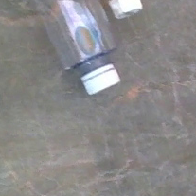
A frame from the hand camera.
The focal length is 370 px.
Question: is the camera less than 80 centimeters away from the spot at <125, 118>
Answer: yes

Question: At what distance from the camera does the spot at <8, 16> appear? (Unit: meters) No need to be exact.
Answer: roughly 0.35 meters

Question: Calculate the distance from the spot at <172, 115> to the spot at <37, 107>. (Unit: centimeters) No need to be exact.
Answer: roughly 16 centimeters

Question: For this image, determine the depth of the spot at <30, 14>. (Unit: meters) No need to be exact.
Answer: roughly 0.36 meters

